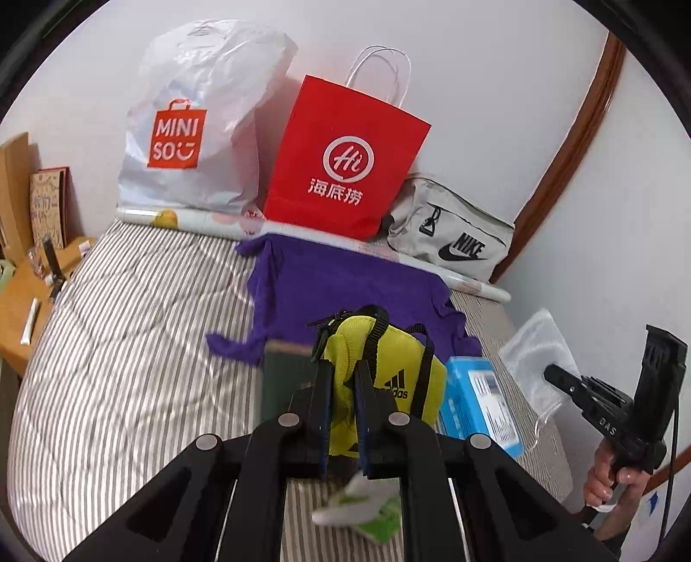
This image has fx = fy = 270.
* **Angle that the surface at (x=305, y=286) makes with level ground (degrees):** 2
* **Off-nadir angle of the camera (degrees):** 53
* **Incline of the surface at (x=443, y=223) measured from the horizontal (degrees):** 61
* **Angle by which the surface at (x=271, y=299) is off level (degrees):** 50
